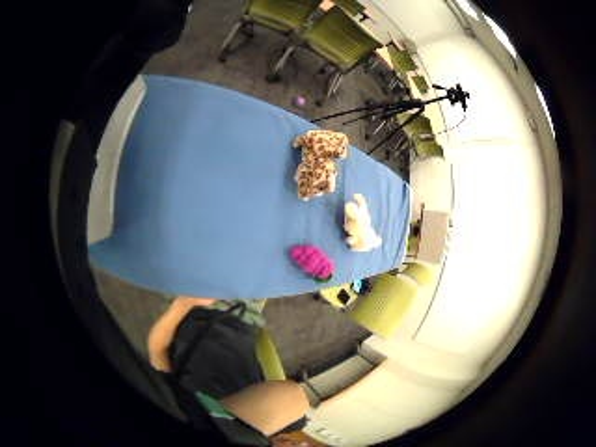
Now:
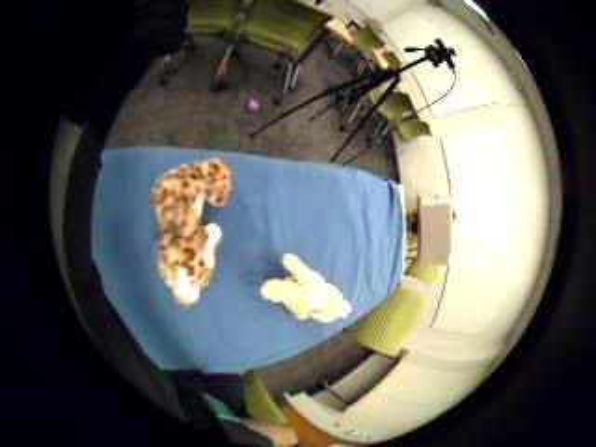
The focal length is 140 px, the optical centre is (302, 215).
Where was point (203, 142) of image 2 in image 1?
hidden
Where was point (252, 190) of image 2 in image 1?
[339, 158]
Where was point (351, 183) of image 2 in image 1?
[382, 171]
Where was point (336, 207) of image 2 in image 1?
[373, 183]
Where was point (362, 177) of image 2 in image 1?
[388, 171]
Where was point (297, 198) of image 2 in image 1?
[356, 170]
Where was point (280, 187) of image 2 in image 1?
[350, 161]
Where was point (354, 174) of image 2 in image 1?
[384, 167]
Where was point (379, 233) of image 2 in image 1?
[393, 212]
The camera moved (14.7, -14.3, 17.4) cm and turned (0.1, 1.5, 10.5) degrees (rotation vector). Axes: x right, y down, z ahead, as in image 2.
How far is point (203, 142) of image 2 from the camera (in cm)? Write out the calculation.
Same point in image 1: hidden, so can't triangulate
Depth by eye ~ 70.3 cm
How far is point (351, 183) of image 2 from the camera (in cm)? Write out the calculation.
Same point in image 1: (382, 171)
Lens distortion: too large to triangulate
Depth by eye ~ 34.2 cm
